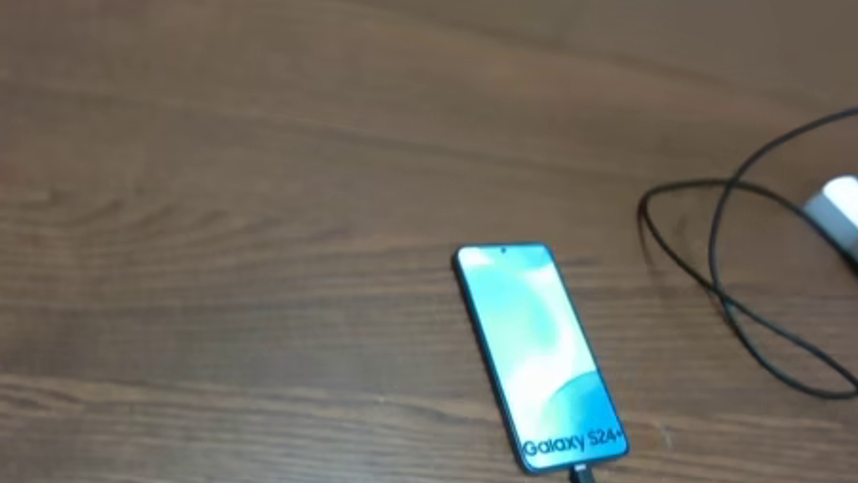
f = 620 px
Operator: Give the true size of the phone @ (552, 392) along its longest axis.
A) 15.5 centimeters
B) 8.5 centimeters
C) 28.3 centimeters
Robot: A)
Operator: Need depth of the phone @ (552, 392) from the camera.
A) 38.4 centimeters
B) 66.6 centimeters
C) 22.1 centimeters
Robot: A)
